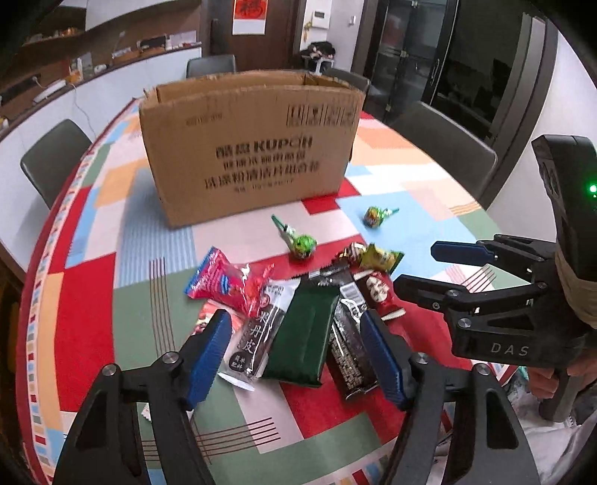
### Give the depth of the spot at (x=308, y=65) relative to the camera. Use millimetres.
1682

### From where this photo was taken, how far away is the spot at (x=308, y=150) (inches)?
9.3

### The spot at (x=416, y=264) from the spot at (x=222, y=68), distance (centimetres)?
178.5

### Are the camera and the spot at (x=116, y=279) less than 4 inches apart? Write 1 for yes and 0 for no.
0

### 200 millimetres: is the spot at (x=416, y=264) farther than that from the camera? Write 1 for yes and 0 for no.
1

